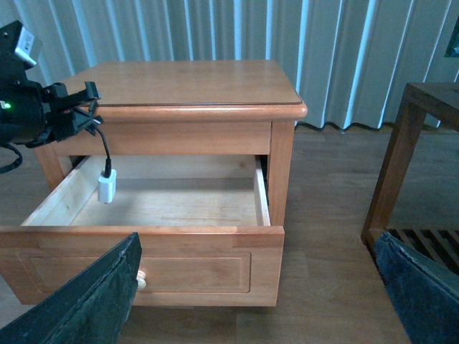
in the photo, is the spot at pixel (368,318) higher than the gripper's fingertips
No.

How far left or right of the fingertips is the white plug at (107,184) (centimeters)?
About 19.1 centimeters left, I think.

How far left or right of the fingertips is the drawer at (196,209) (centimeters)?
About 7.1 centimeters left, I think.

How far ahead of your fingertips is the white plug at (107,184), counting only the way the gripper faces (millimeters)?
284 millimeters along the approach axis.

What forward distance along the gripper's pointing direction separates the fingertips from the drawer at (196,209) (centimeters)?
35.3 centimeters or so.

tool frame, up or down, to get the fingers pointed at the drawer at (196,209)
It's down.

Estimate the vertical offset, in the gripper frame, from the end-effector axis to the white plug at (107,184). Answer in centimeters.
You'd move 15.4 centimeters down.

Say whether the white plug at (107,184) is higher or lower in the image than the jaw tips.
The white plug at (107,184) is higher in the image.

